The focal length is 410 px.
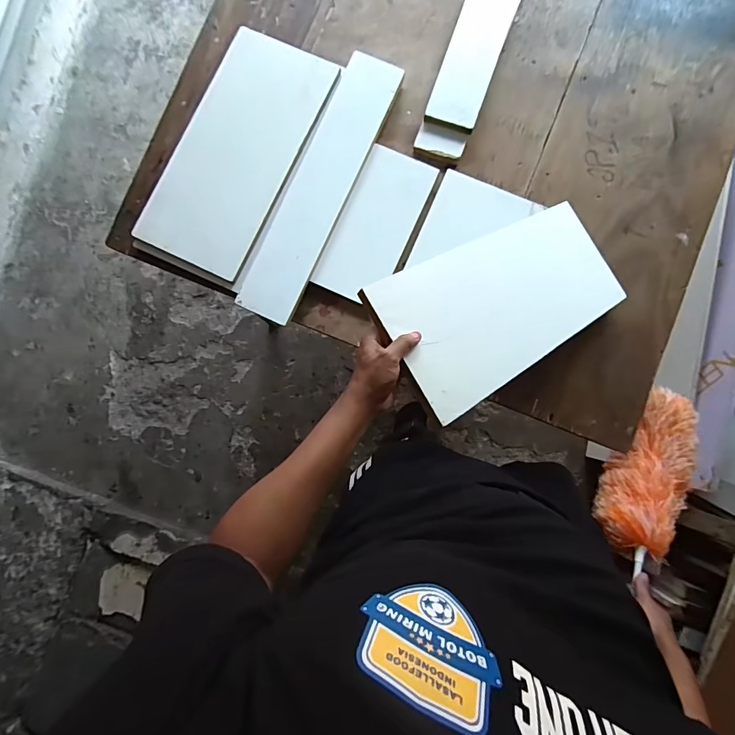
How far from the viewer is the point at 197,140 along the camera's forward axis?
77.2cm

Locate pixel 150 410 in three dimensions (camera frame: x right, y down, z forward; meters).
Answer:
(-0.846, 0.167, 1.596)

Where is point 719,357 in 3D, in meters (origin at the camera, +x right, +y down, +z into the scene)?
(0.982, -0.028, 1.142)

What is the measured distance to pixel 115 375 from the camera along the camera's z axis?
161.8 cm

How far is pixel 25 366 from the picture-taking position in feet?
5.216

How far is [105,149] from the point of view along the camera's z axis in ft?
5.376

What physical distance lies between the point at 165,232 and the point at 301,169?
287mm

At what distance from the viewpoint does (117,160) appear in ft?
5.478

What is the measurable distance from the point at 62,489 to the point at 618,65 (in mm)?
2128

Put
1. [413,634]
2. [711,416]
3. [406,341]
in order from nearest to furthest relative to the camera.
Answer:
[413,634]
[406,341]
[711,416]

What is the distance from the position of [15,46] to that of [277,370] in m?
1.555

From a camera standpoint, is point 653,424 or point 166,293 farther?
point 166,293

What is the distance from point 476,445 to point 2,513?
1.843 meters

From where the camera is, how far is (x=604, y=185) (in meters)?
0.801

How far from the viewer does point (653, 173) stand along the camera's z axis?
2.655 feet

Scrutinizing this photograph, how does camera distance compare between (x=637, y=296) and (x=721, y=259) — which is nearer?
(x=637, y=296)

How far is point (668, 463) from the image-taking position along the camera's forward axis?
29.53 inches

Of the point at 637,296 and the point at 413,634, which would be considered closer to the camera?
the point at 413,634

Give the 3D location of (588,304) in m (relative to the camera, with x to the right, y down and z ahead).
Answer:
(0.390, -0.111, 0.720)

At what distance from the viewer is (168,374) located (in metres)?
1.592

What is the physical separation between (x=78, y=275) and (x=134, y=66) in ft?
2.929

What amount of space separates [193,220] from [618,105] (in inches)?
34.24

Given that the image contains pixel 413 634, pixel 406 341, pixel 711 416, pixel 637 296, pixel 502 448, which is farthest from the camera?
pixel 502 448
